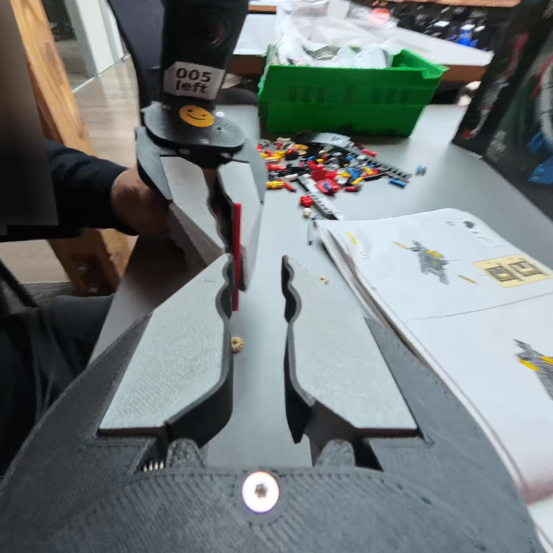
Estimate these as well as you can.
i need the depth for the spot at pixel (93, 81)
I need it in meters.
3.663m.
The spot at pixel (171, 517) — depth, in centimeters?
4.4cm.
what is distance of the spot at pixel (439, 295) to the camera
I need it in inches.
10.8in.
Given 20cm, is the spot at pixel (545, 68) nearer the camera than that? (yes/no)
No.
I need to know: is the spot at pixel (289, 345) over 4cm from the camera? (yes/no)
Yes.
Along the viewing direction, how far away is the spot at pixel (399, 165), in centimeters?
48.3cm.
